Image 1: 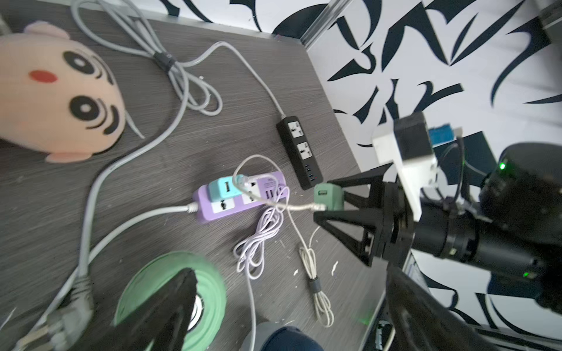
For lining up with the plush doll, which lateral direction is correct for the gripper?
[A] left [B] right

[A]

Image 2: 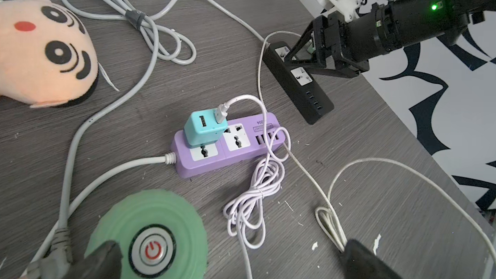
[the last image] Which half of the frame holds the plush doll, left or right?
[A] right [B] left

[B]

